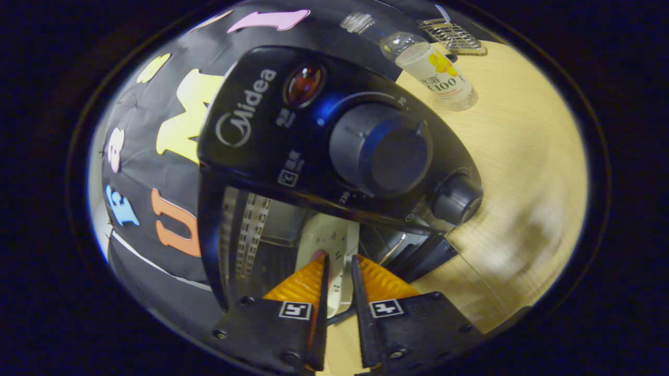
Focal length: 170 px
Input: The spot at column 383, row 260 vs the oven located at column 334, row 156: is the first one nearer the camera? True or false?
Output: False
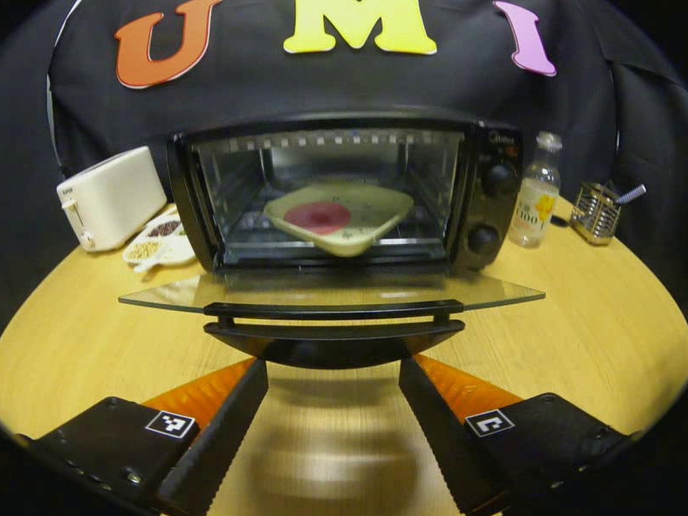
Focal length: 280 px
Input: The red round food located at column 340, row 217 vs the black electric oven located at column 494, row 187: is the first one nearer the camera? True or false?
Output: False
